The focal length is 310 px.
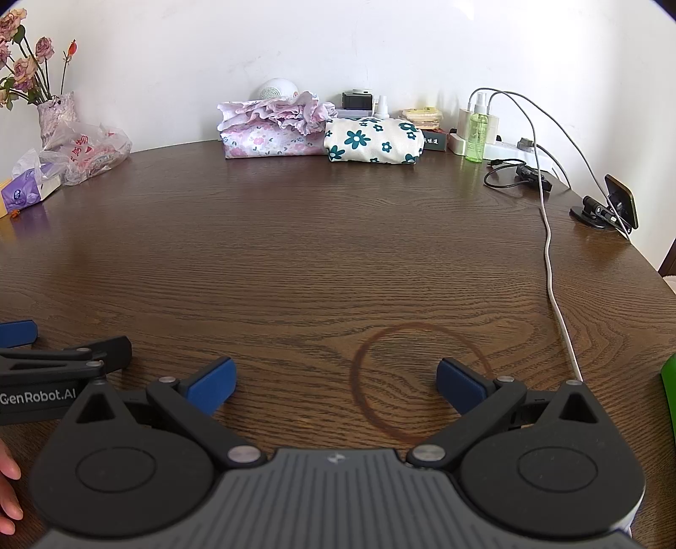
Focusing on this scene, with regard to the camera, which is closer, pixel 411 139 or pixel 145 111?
pixel 411 139

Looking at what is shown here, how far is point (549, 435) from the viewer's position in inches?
2.06

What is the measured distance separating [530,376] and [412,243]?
146 millimetres

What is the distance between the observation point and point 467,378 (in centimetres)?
10.3

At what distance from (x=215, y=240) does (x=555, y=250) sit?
1.054 ft

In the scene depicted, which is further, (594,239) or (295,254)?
(594,239)

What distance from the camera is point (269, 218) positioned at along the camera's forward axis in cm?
29.2

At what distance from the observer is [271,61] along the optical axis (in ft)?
1.76

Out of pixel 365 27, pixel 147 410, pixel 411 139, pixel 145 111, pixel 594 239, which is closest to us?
pixel 147 410

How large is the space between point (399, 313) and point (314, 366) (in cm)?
6.3

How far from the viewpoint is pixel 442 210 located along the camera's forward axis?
1.014 ft

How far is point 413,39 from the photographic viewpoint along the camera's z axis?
480 millimetres

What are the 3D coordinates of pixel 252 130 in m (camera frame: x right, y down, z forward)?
(-0.138, -0.248, 0.449)

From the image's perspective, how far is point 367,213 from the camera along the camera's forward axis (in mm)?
299

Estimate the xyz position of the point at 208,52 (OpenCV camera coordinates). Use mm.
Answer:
(-292, -524, 522)

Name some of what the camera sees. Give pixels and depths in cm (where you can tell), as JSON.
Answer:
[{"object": "white cable", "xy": [548, 229]}, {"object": "ruffle", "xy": [290, 111], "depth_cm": 43.7}, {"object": "green spray bottle", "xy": [477, 131], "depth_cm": 46.5}, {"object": "stand", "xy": [619, 207]}, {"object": "dark ring stain", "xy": [418, 380]}]

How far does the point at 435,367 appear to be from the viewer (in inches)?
6.15

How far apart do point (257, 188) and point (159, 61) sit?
0.57 metres
